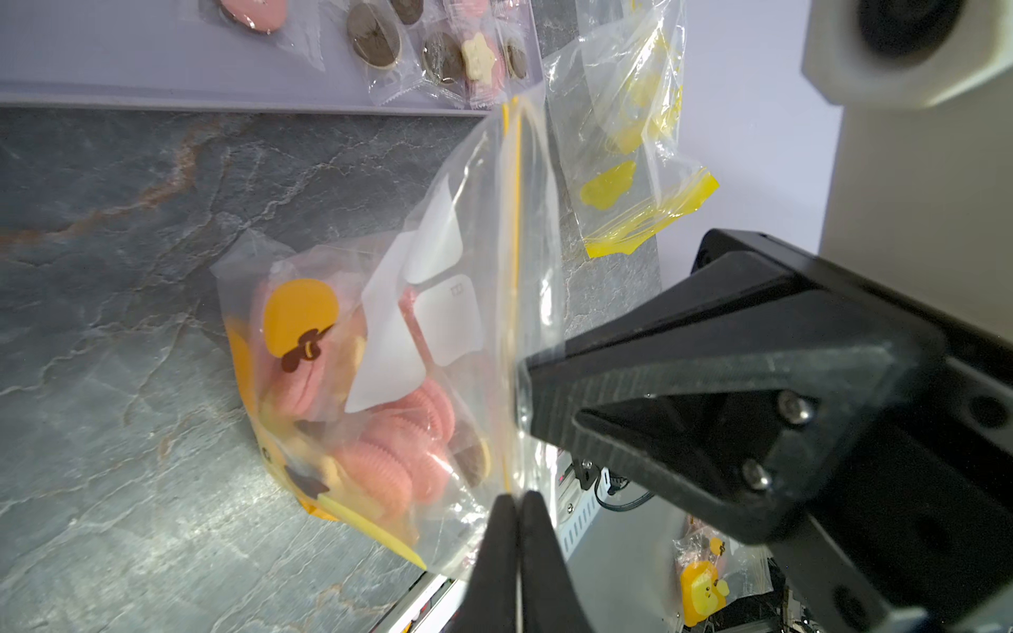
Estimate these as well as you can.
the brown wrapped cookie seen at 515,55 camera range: 12 inches
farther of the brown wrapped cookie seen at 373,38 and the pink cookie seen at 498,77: the pink cookie
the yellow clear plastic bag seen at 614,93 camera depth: 14 inches
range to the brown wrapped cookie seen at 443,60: 10 inches
